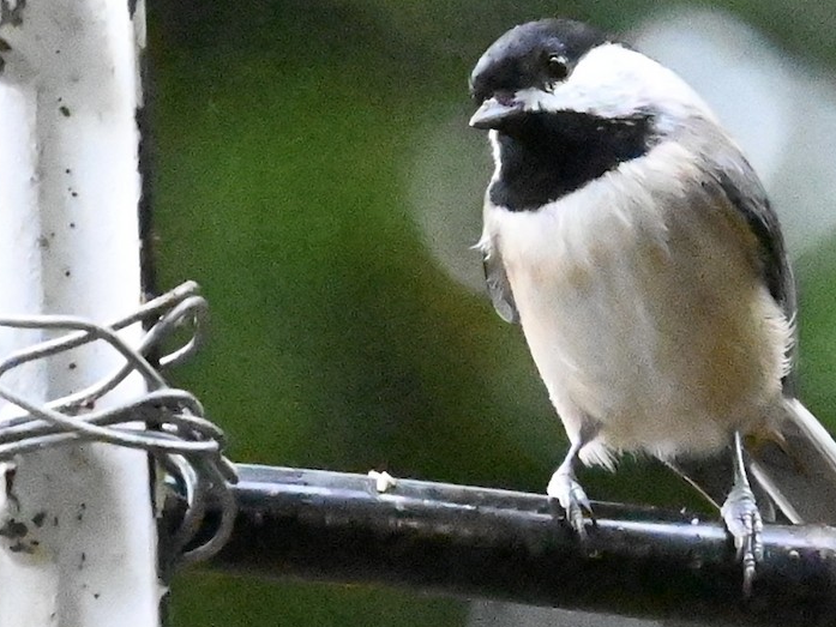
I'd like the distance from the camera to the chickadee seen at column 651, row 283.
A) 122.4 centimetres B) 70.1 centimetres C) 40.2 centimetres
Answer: C
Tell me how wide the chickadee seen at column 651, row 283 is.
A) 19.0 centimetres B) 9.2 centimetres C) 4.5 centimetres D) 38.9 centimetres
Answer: C
